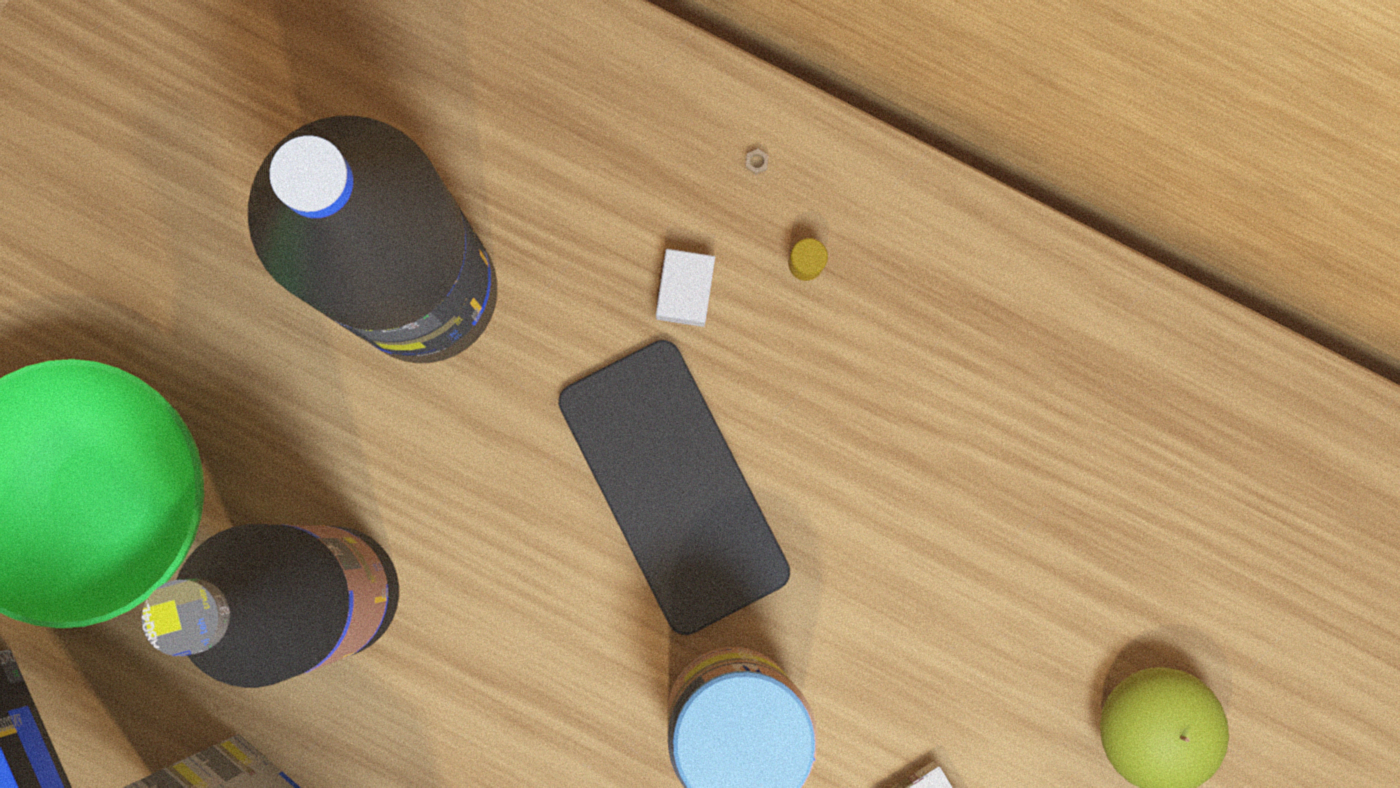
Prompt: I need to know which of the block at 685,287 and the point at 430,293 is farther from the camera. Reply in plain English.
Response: Depth comparison of the block at 685,287 and the point at 430,293: the farther is the block at 685,287.

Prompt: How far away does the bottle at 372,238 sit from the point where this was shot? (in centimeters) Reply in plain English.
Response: Along the camera's viewing axis, the bottle at 372,238 is 70.2cm out.

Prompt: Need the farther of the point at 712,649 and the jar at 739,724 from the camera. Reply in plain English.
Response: Of the point at 712,649 and the jar at 739,724, the one sitting further away is the point at 712,649.

